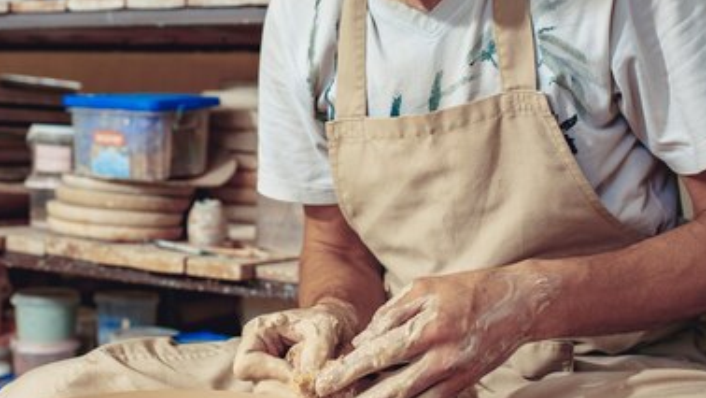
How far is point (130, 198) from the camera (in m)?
2.959
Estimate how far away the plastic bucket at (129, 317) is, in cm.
319.7
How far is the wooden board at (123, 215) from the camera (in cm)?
295.3
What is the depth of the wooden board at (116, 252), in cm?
282.6
